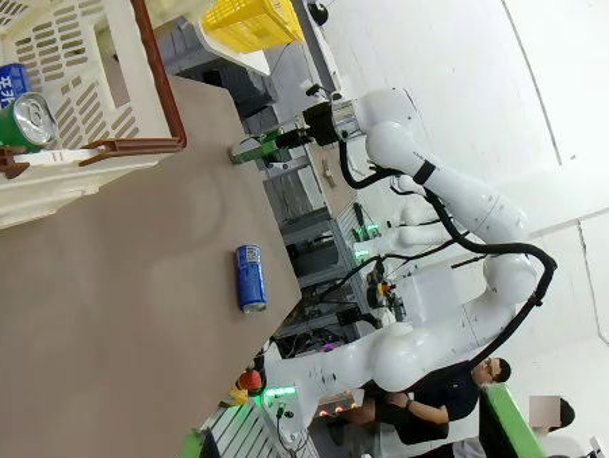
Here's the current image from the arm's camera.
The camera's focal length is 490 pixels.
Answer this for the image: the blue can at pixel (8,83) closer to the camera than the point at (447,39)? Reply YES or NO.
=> YES
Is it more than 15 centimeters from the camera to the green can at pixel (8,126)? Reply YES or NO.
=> YES
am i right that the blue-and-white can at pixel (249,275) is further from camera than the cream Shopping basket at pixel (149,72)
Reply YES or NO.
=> YES
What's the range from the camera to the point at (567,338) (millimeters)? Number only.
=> 4556
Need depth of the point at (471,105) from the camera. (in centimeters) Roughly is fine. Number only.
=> 441
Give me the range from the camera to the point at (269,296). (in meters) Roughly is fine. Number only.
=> 1.11
